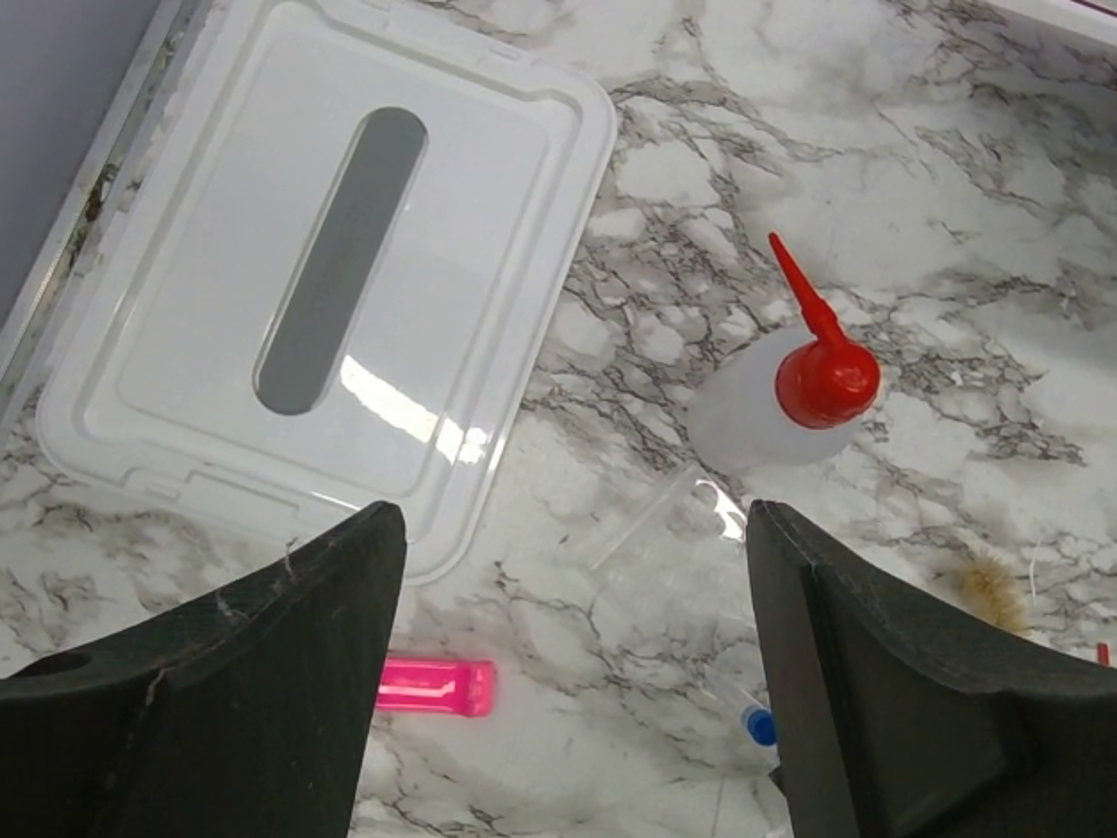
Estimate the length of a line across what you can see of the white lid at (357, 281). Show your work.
True span ≈ 21.2 cm
Endpoints: (134, 201), (537, 346)
Span in the image = √((537 − 134)² + (346 − 201)²) = 428 px
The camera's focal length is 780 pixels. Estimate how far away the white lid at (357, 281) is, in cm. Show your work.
Depth = focal length × true span / span in the image = 780 × 21.2 / 428 = 38.6 cm
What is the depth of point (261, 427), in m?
0.373
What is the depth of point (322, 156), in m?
0.395
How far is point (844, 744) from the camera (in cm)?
9.1
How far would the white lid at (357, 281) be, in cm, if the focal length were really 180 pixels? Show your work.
Depth = focal length × true span / span in the image = 180 × 21.2 / 428 = 8.9 cm
